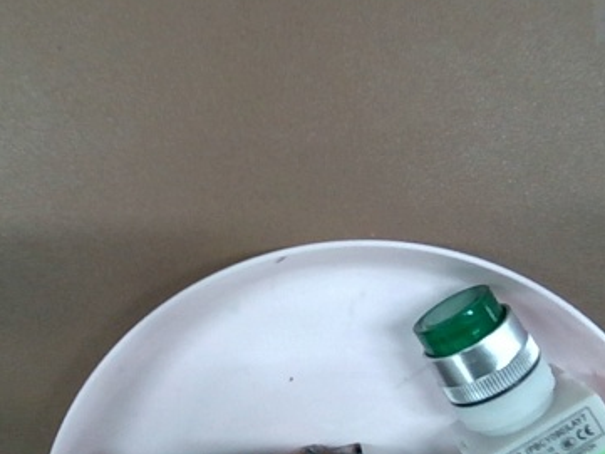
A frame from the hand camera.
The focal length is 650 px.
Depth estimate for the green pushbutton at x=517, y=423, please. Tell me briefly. Approximately 6.5 inches.
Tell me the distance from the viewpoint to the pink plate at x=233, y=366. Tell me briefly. About 7.5 inches from the camera.
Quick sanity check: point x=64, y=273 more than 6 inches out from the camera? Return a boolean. true
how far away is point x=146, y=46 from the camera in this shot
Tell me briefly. Roughly 7.4 inches from the viewpoint.
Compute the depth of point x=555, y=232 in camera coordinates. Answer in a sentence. It's roughly 7.5 inches from the lens.
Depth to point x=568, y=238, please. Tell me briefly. 7.5 inches or so.
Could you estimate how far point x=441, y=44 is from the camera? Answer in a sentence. I'd estimate 7.4 inches.
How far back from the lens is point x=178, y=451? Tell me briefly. Depth: 7.5 inches.
